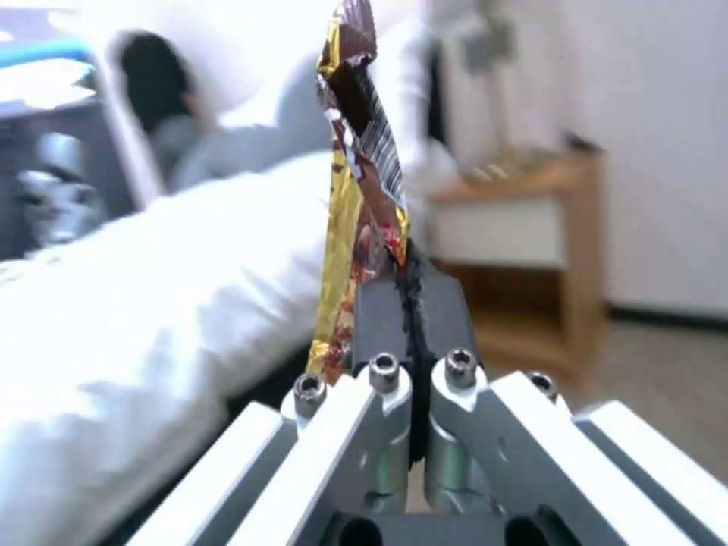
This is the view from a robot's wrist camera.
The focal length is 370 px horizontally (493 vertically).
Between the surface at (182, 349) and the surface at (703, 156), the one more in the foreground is the surface at (182, 349).
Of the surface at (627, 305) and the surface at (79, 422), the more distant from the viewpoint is the surface at (627, 305).
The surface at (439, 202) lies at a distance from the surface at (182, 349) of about 0.743 m.
